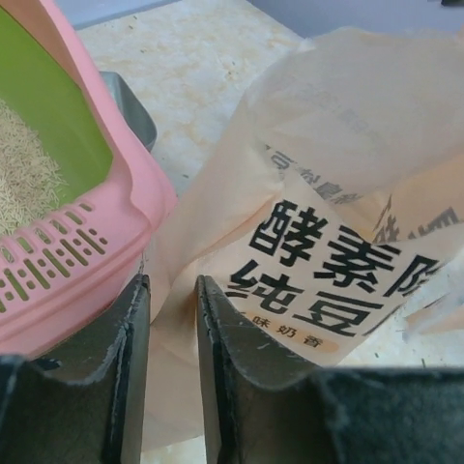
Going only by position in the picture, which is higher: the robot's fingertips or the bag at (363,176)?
The bag at (363,176).

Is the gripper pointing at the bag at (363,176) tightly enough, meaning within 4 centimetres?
No.

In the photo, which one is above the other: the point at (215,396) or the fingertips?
The fingertips.

